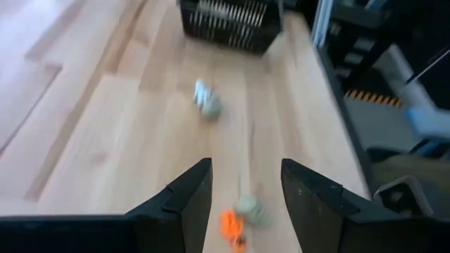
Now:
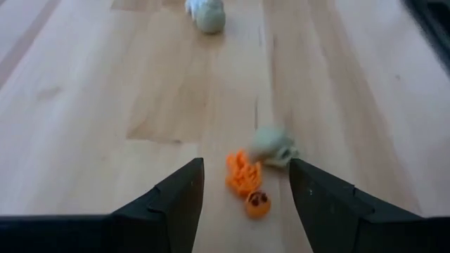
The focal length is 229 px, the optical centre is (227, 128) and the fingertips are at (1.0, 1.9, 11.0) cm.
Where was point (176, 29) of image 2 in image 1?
[186, 113]
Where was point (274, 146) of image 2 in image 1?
[251, 211]
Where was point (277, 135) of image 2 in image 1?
[252, 203]
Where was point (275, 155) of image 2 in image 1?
[251, 216]
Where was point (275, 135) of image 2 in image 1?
[252, 203]
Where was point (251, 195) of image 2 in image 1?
[237, 238]
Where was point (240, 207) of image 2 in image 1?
[229, 248]
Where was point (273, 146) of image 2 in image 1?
[250, 211]
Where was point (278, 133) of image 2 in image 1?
[253, 202]
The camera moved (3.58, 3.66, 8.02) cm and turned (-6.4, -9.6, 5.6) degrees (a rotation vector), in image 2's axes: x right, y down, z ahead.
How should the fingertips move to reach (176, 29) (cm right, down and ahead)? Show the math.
In image 1: (186, 113)
Lens distortion: small
With the camera's turn undone = (186, 113) rotated by (6.4, 9.6, -5.6) degrees = (222, 90)
Shift in y = 90 - 29 = 61 px
Pixels from centre = 90 - 128 = -38 px
Depth = (focal length × move down - pixels from centre × move ahead) / shift = (229 × 3.66 - (-38) × 8.02) / 61 = (838.14 - (-304.76)) / 61 = 1142.9 / 61 = 18.7 cm
Right of the camera = (x - centre x) × depth / focal length = (176 - 227) × 18.7 / 229 = -4.2 cm
Down from the camera = (y - centre y) × depth / focal length = (29 - 128) × 18.7 / 229 = -8.1 cm
From the fingertips = (right, down, depth) - fingertips = (-4.2, -8.1, 18.7) - (1.0, 1.9, 11.0) = (-5.2, -10.0, 7.7) cm
Would the fingertips close on that exact spot? no
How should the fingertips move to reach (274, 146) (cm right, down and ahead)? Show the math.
In image 1: (251, 211)
Lens distortion: small
With the camera's turn undone = (251, 211) rotated by (6.4, 9.6, -5.6) degrees = (296, 181)
Shift in y = 181 - 146 = 35 px
Pixels from centre = 181 - 128 = 53 px
Depth = (focal length × move down - pixels from centre × move ahead) / shift = (229 × 3.66 - 53 × 8.02) / 35 = (838.14 - 425.06) / 35 = 413.08 / 35 = 11.8 cm
Right of the camera = (x - centre x) × depth / focal length = (274 - 227) × 11.8 / 229 = 2.4 cm
Down from the camera = (y - centre y) × depth / focal length = (146 - 128) × 11.8 / 229 = 0.9 cm
From the fingertips = (right, down, depth) - fingertips = (2.4, 0.9, 11.8) - (1.0, 1.9, 11.0) = (1.4, -1.0, 0.8) cm
Would the fingertips close on that exact spot? maybe
